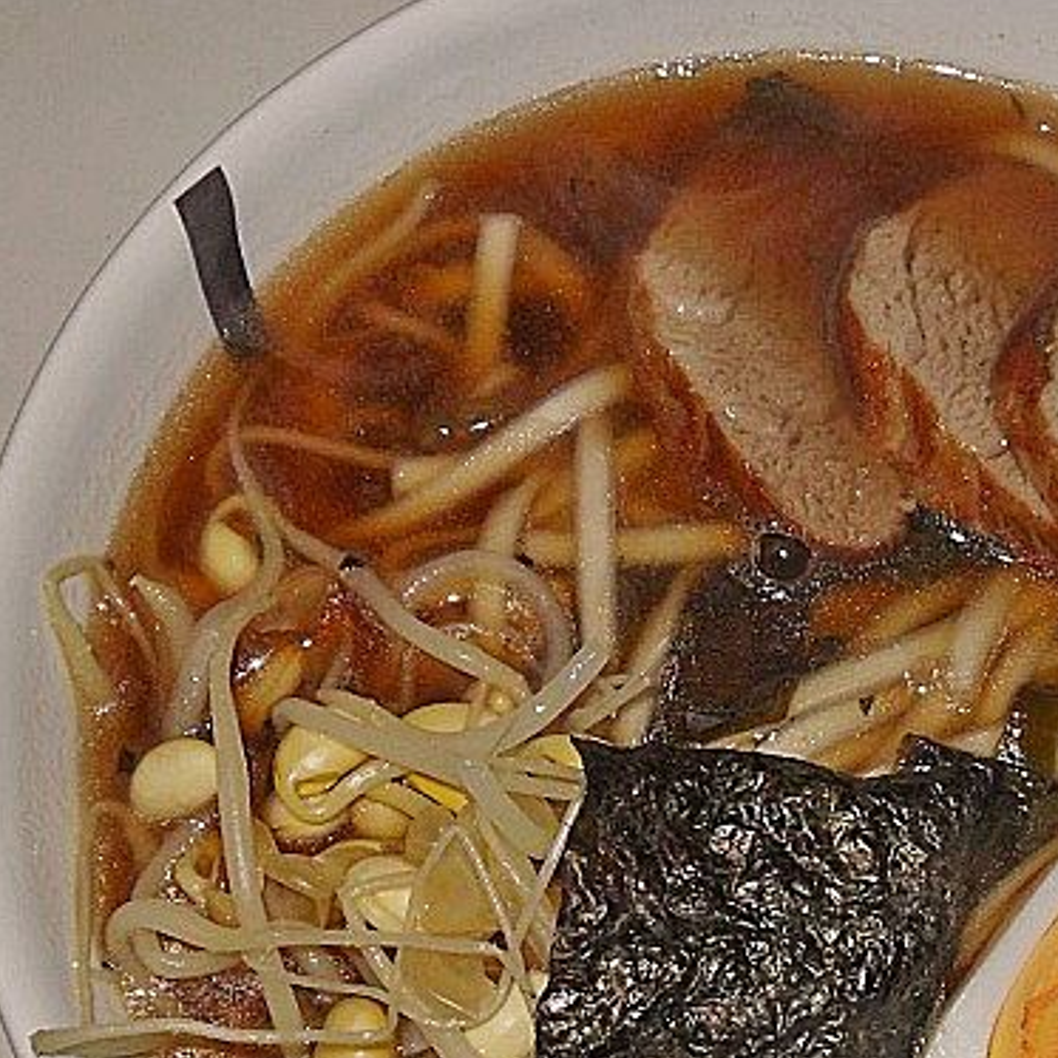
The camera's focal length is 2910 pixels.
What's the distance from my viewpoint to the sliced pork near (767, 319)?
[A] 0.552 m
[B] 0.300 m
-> [B]
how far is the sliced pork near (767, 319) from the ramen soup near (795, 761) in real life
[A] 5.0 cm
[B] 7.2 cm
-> [A]
